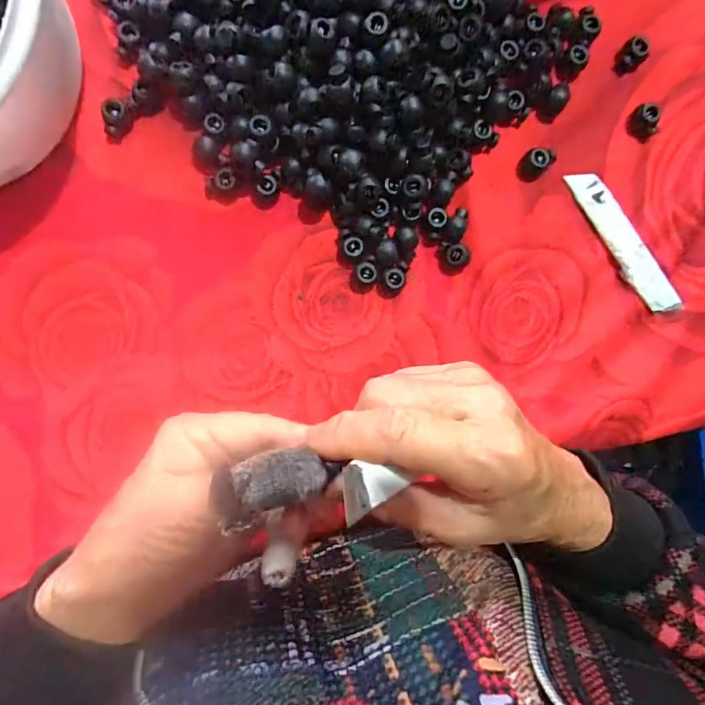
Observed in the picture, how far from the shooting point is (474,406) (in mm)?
175

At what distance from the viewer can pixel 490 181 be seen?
0.278 m

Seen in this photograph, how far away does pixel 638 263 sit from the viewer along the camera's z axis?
0.281m

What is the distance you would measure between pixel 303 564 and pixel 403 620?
0.239 ft

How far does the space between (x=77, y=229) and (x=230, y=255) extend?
0.087 m

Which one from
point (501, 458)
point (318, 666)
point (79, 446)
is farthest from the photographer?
point (79, 446)

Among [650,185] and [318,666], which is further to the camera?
[650,185]

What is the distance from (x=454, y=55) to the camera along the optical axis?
9.75 inches

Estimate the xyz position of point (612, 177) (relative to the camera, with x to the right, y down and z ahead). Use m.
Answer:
(0.162, -0.110, 0.285)

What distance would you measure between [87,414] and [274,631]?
0.160 metres

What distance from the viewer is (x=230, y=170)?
0.858 ft

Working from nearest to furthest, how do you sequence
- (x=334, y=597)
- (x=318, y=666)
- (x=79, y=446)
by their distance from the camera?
(x=318, y=666) → (x=334, y=597) → (x=79, y=446)

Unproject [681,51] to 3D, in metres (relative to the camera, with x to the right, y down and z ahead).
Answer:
(0.206, -0.188, 0.285)

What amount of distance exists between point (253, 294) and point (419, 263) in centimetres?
10.3

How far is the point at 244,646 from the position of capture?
199 mm

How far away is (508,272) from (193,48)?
0.217 metres

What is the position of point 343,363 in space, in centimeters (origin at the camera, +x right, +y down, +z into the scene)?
(-0.5, 0.7, 27.8)

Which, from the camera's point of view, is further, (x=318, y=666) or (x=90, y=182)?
(x=90, y=182)

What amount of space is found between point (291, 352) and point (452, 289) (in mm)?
106

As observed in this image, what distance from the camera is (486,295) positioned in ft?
0.920

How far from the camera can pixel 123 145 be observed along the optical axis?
0.261m

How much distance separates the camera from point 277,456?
0.621 ft

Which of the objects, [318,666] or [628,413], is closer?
[318,666]
